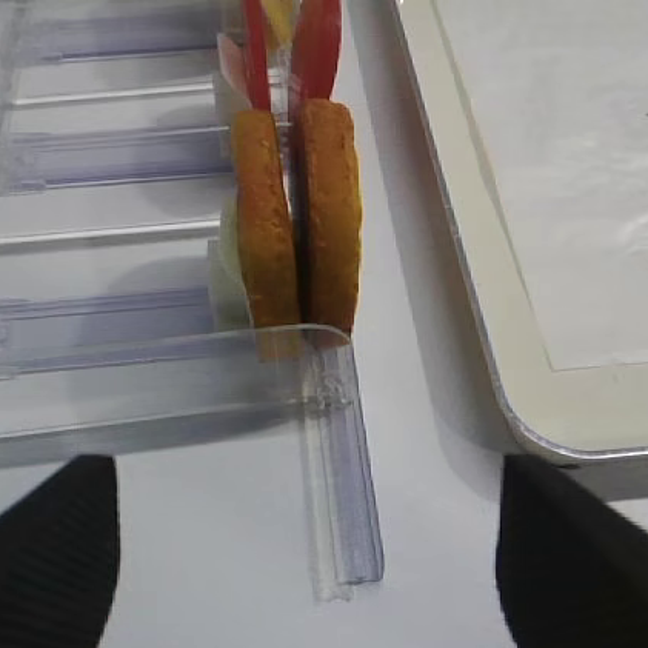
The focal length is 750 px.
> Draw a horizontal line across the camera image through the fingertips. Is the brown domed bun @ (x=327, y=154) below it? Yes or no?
No
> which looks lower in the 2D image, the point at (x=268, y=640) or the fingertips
The point at (x=268, y=640)
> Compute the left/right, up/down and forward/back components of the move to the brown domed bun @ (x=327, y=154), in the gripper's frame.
Right 0.8 cm, up 3.3 cm, forward 16.4 cm
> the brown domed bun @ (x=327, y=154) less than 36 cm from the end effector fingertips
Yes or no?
Yes
